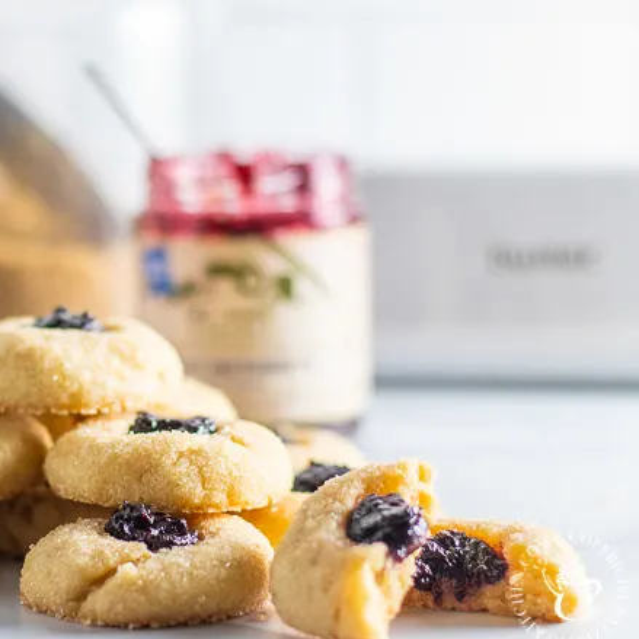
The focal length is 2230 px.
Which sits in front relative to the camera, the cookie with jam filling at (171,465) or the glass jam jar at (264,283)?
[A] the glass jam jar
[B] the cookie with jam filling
B
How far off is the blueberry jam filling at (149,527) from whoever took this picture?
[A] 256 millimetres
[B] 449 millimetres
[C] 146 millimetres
B
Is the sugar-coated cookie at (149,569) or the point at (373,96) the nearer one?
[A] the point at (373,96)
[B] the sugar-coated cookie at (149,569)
B
